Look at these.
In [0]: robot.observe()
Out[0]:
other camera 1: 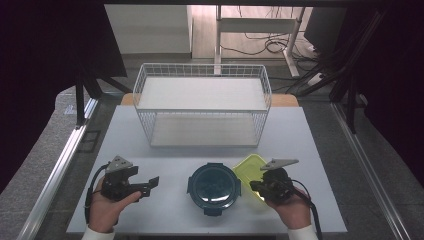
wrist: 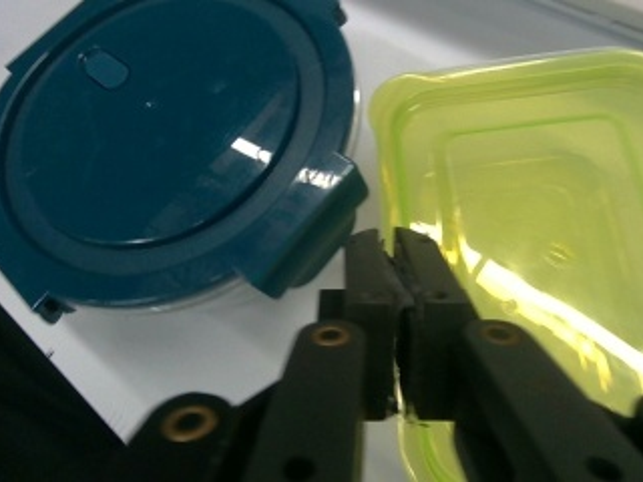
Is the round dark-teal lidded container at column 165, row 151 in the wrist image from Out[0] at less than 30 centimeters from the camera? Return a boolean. true
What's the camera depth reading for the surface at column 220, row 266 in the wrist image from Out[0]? 13.6 centimeters
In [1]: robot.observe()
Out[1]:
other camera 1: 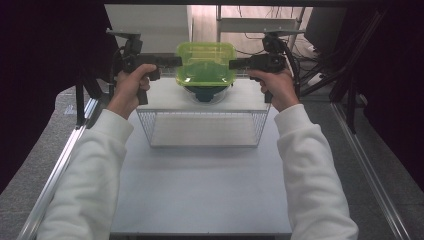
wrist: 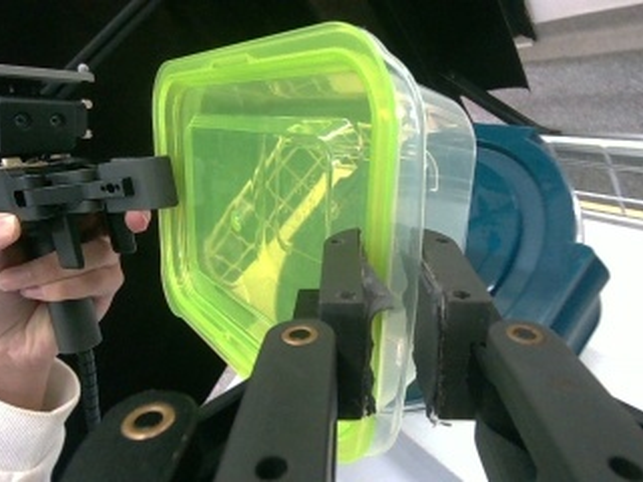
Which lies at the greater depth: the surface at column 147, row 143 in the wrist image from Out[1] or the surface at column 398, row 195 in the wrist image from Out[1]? the surface at column 147, row 143 in the wrist image from Out[1]
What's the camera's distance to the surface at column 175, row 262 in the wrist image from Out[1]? 24.6 centimeters
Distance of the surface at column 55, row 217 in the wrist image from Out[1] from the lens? 22.4 centimeters
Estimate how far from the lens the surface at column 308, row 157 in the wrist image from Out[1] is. 18.2 centimeters
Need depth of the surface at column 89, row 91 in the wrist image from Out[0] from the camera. 16.9 centimeters
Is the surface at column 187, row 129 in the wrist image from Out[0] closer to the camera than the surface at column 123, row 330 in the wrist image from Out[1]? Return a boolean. true
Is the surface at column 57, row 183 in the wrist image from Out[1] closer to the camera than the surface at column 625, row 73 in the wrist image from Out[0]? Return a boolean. false
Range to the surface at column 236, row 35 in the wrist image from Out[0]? 16.4 centimeters
